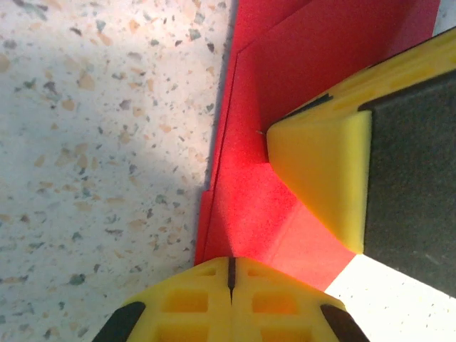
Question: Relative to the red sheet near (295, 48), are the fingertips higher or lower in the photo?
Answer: lower

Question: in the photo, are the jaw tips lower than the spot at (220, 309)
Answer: no

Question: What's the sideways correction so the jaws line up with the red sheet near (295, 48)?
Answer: 2.0 cm right

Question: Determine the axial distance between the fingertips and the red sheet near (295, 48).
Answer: 3.0 cm

